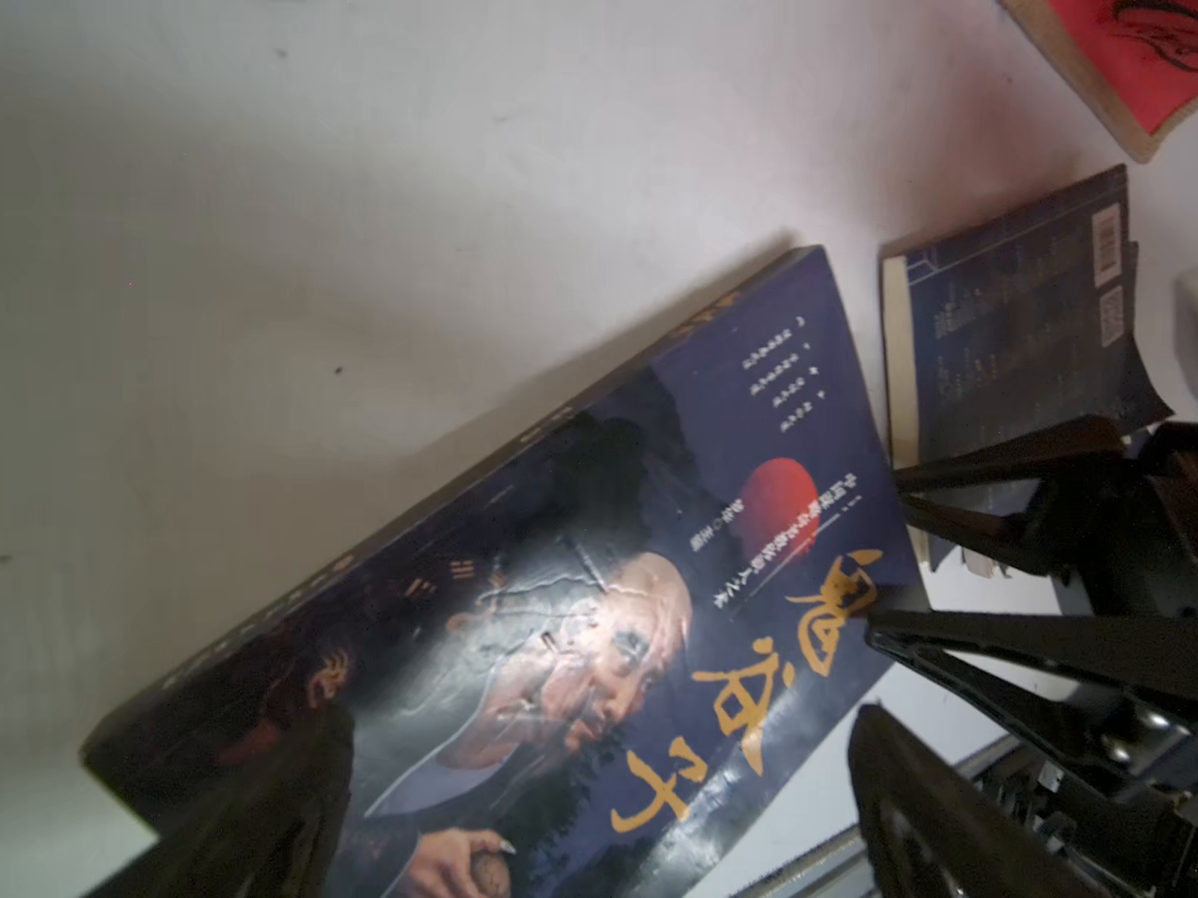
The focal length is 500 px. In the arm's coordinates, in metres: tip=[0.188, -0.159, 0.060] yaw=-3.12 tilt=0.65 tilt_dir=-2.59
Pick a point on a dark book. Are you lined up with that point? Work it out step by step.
Dark book: pixel (1010, 347)
Spot straight below the gripper: (523, 642)
Gap right in the picture ≈ 0.226 m
Gap up in the picture ≈ 0.069 m
Picture right, in the arm's axes = (cos(yaw), sin(yaw)) = (cos(-3.12), sin(-3.12)) = (-1.000, -0.022)
Picture up, in the arm's axes = (-sin(yaw), cos(yaw)) = (0.022, -1.000)
Move = gap right × picture right + gap up × picture up = 0.226 × (-1.000, -0.022) + 0.069 × (0.022, -1.000) = (-0.224, -0.074) m
New position = tip + move = (0.188, -0.159) + (-0.224, -0.074) = (-0.036, -0.233) m
Length of the move = √((-0.224)² + (-0.074)²) = 0.236 m
Lined up (within 0.02 m)? 0.236 ≥ 0.02, so no
